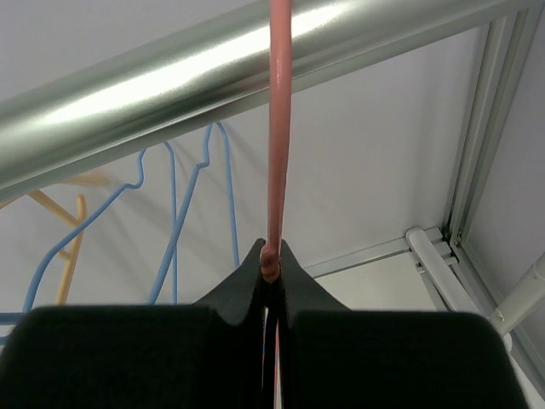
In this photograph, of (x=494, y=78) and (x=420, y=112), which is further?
(x=420, y=112)

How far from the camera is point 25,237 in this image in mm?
399

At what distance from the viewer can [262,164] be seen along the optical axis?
15.02 inches

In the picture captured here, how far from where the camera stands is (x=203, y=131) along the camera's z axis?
33.1 cm

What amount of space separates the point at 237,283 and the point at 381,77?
0.291 meters

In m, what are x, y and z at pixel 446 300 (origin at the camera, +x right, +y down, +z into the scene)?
(0.255, 0.141, 0.495)

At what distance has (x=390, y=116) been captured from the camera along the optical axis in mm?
360

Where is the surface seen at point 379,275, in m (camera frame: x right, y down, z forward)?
(0.170, 0.114, 0.548)

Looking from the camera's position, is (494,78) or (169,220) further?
(169,220)

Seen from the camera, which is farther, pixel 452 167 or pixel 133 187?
pixel 452 167

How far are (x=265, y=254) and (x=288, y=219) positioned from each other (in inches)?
14.02

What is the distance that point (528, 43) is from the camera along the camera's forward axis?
0.291 metres

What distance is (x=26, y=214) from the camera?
37.0cm

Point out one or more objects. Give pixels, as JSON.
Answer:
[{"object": "bare pink hanger", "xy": [277, 128]}, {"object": "metal rail", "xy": [171, 77]}]

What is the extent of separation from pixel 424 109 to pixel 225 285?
34.5 centimetres

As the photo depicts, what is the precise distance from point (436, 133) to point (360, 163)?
94 mm

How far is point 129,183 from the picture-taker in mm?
364

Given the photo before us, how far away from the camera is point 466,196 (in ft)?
1.548
